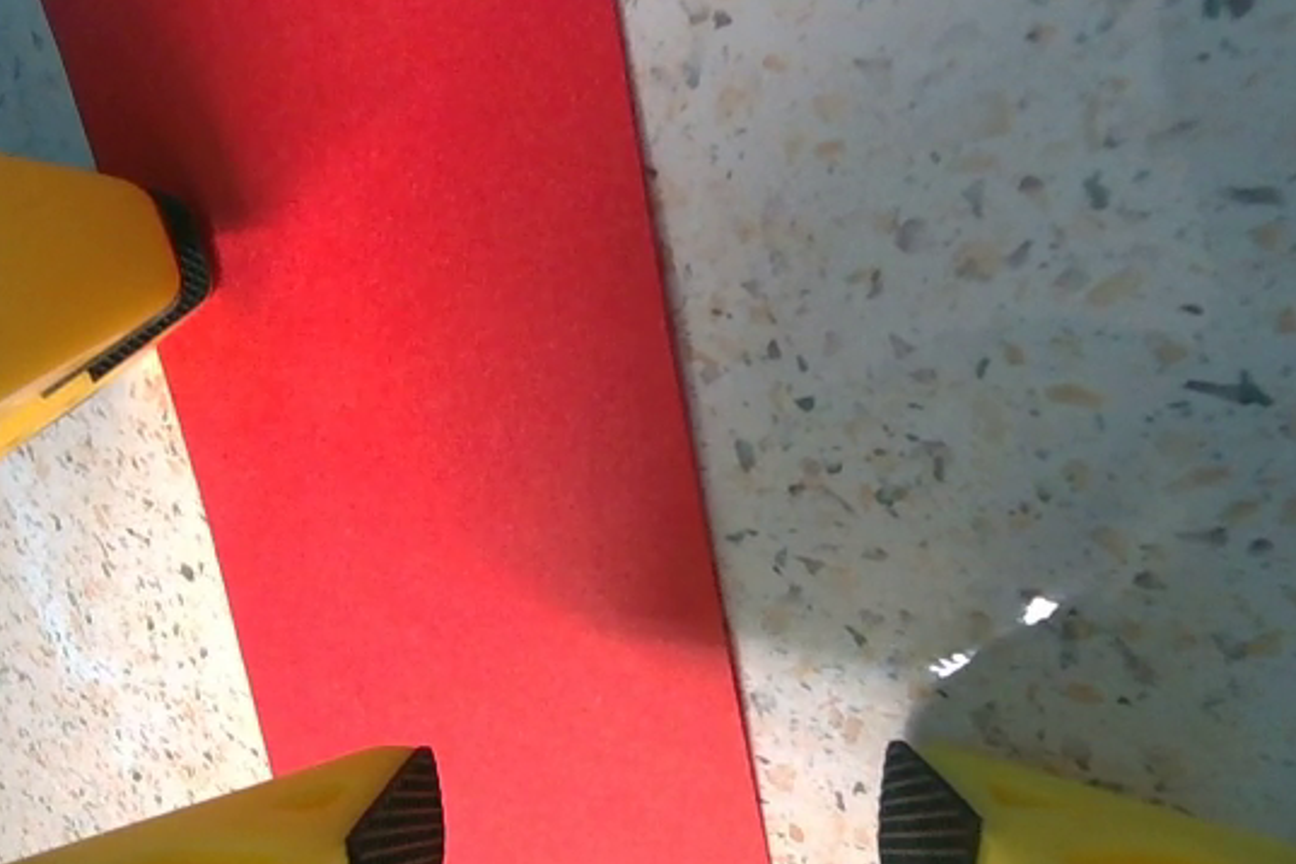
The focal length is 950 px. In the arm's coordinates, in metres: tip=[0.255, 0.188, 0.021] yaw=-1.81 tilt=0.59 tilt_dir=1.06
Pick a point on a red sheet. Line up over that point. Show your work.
Red sheet: pixel (358, 51)
Where the gripper would land: (735, 717)
Offset right in the image ≈ -0.049 m
Offset up in the image ≈ 0.071 m
Image right, in the arm's axes = (cos(yaw), sin(yaw)) = (cos(-1.81), sin(-1.81)) = (-0.237, -0.972)
Image up, in the arm's axes = (-sin(yaw), cos(yaw)) = (0.972, -0.237)
Move = offset right * image right + offset up * image up = -0.049 * (-0.237, -0.972) + 0.071 * (0.972, -0.237) = (0.081, 0.031) m
Target = tip + move = (0.255, 0.188) + (0.081, 0.031) = (0.336, 0.219) m
Length of the move = sqrt(0.081^2 + 0.031^2) = 0.087 m
Already lined up (within 0.02 m)? 0.087 >= 0.02, so no
